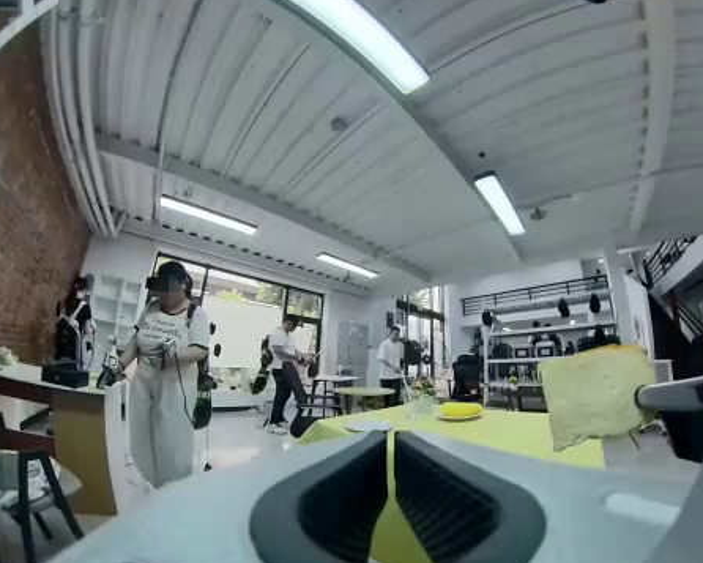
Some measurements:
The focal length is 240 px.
Prompt: Straight-line distance, point (x=549, y=115) to point (x=383, y=213), in metres?
Response: 2.19

Prompt: Please determine how far apart point (x=533, y=395) and point (x=572, y=272) are. I need it in metres.
Response: 4.43

Prompt: Please compute the straight-line distance between point (x=251, y=202) and point (x=461, y=106). I need it in metres.
Response: 2.42

Prompt: Find the depth of point (x=383, y=213). I need it in metres.
Response: 3.19

